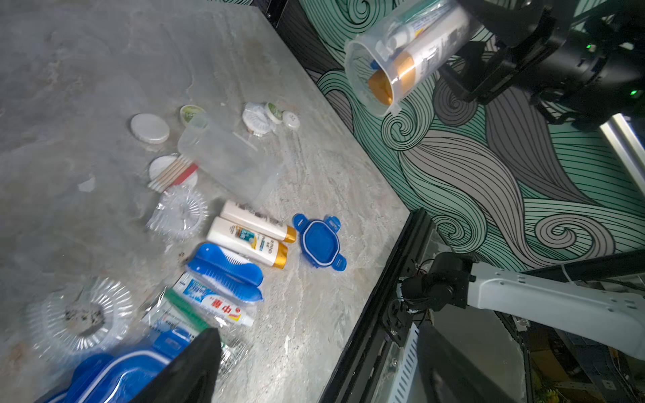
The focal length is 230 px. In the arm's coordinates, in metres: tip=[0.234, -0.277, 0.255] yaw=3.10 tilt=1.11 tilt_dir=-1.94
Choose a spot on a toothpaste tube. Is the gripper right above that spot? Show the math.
Toothpaste tube: at (189, 287)
Where the gripper would land: (205, 345)
Offset right in the picture ≈ -0.034 m
Offset up in the picture ≈ 0.059 m
Picture right, in the arm's axes = (cos(yaw), sin(yaw)) = (cos(3.10), sin(3.10)) = (-0.999, 0.042)
Picture up, in the arm's axes = (-sin(yaw), cos(yaw)) = (-0.042, -0.999)
Move = offset right × picture right + offset up × picture up = -0.034 × (-0.999, 0.042) + 0.059 × (-0.042, -0.999) = (0.031, -0.060) m
New position = tip + move = (0.234, -0.277) + (0.031, -0.060) = (0.265, -0.337) m
Distance to move = √(0.031² + (-0.060)²) = 0.068 m
Lined up (within 0.02 m)? 0.068 ≥ 0.02, so no
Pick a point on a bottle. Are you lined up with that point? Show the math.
Bottle: at (260, 248)
Where the gripper would land: (205, 345)
Offset right in the picture ≈ 0.044 m
Offset up in the picture ≈ 0.117 m
Picture right, in the arm's axes = (cos(yaw), sin(yaw)) = (cos(3.10), sin(3.10)) = (-0.999, 0.042)
Picture up, in the arm's axes = (-sin(yaw), cos(yaw)) = (-0.042, -0.999)
Move = offset right × picture right + offset up × picture up = 0.044 × (-0.999, 0.042) + 0.117 × (-0.042, -0.999) = (-0.049, -0.115) m
New position = tip + move = (0.234, -0.277) + (-0.049, -0.115) = (0.185, -0.392) m
Distance to move = √((-0.049)² + (-0.115)²) = 0.125 m
Lined up (within 0.02 m)? 0.125 ≥ 0.02, so no
